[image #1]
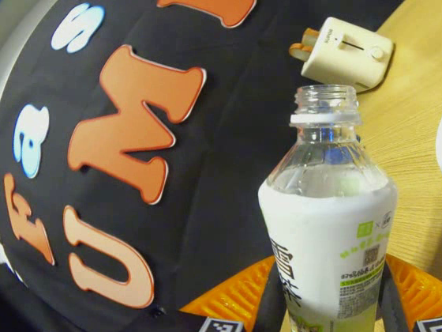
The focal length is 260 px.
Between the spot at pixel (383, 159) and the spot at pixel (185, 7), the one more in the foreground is the spot at pixel (383, 159).
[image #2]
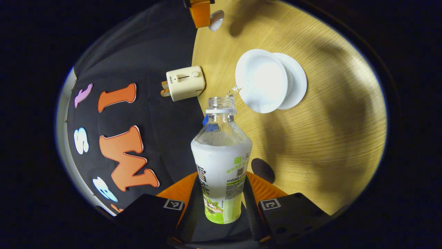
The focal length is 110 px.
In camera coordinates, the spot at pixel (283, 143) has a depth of 202 mm.
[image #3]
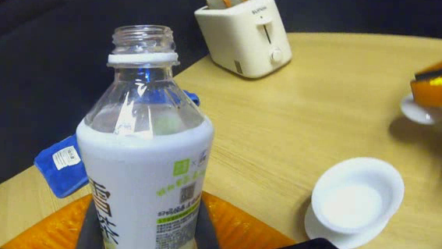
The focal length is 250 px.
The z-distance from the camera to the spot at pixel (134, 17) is 468 mm.
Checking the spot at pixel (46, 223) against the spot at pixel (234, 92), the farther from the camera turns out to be the spot at pixel (234, 92).
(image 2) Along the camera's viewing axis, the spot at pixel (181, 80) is 383 mm out.
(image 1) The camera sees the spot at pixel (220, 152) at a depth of 615 mm.
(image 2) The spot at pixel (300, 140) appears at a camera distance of 161 mm.
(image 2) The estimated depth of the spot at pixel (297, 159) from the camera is 176 mm.
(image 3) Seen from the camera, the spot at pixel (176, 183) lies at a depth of 95 mm.
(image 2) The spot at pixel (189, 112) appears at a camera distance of 595 mm.
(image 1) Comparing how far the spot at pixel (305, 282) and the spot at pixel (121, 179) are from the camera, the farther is the spot at pixel (121, 179).
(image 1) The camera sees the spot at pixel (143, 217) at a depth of 625 mm.
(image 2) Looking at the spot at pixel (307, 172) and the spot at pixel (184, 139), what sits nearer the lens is the spot at pixel (307, 172).
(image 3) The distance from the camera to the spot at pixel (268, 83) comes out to 502 mm.
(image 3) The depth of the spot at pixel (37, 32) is 351 mm.
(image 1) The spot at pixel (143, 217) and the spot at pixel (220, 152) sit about 278 mm from each other.
